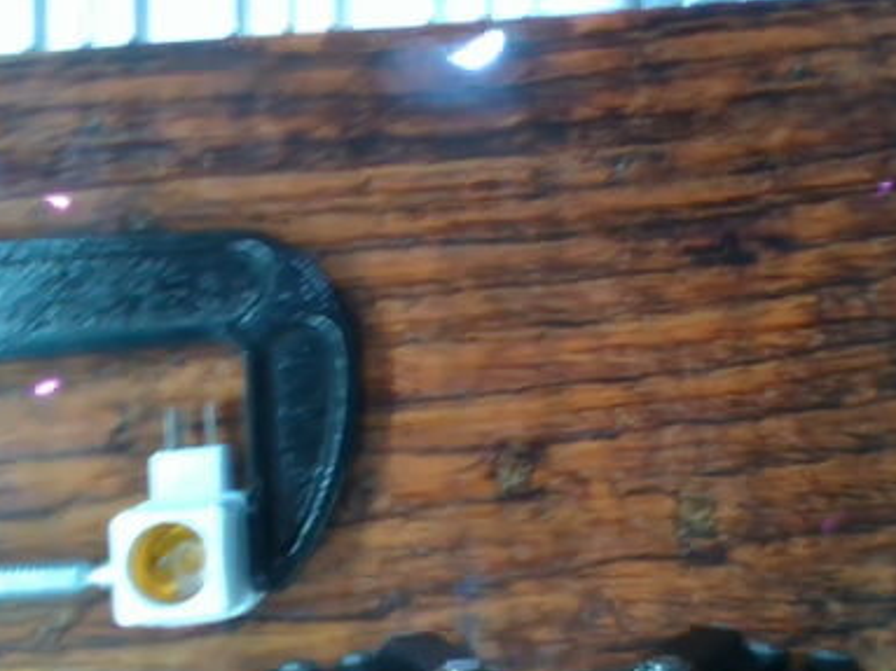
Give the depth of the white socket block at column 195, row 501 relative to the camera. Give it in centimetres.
~38.4 cm.
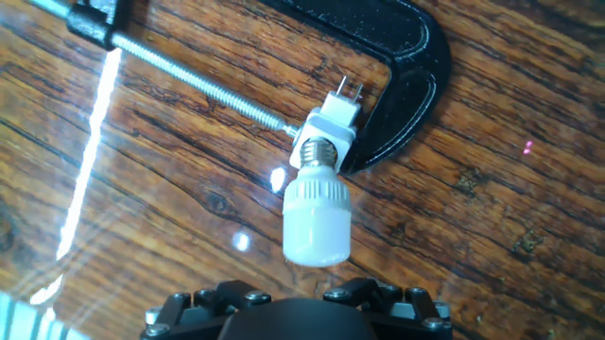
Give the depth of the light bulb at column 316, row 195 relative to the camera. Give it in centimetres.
~29.1 cm.
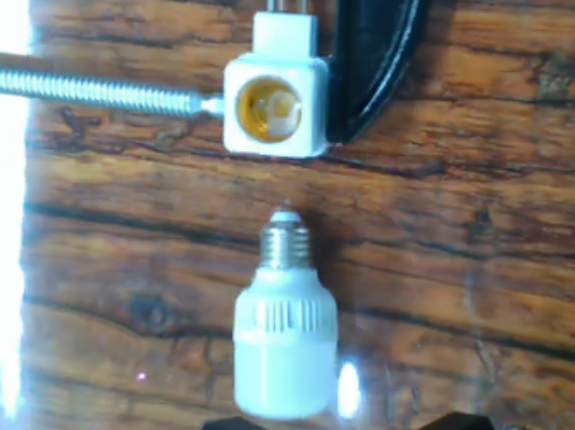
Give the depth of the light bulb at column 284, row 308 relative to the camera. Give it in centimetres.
~35.4 cm.
